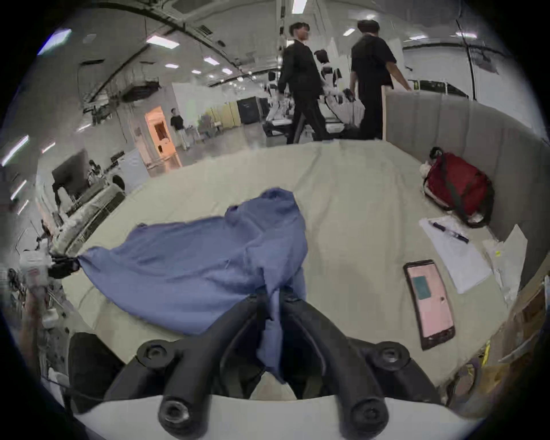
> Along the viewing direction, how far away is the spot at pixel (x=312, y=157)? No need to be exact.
0.71 m
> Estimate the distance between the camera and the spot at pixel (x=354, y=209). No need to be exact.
0.38 m
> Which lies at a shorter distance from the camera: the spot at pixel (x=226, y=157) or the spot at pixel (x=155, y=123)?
the spot at pixel (x=226, y=157)
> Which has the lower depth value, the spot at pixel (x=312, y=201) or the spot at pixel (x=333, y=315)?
the spot at pixel (x=333, y=315)
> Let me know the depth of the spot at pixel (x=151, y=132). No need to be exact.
5.36 m
